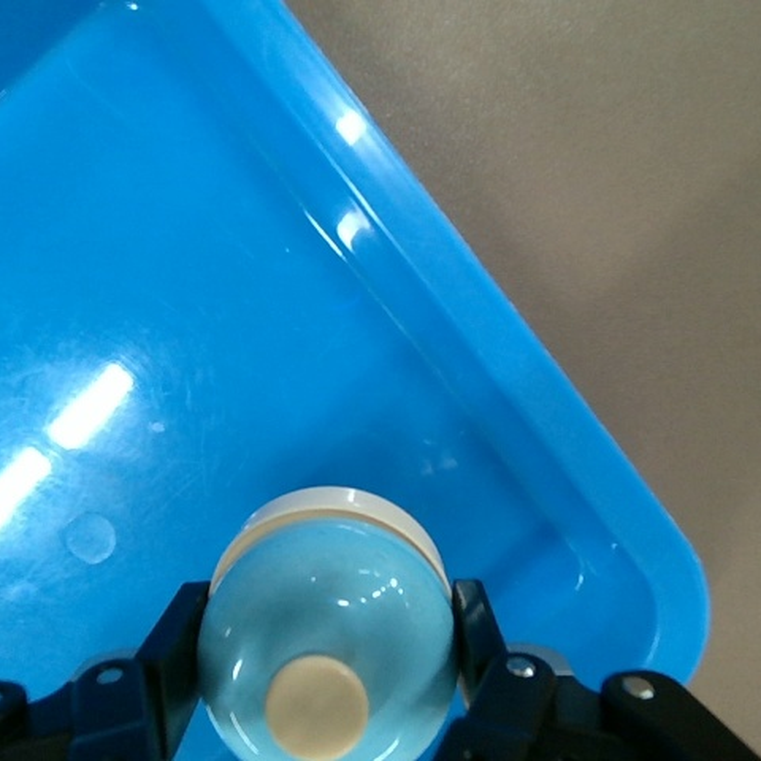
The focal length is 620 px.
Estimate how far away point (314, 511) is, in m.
0.14
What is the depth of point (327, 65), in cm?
13.9
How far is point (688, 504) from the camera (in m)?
0.19
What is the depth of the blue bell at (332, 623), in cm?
13.3
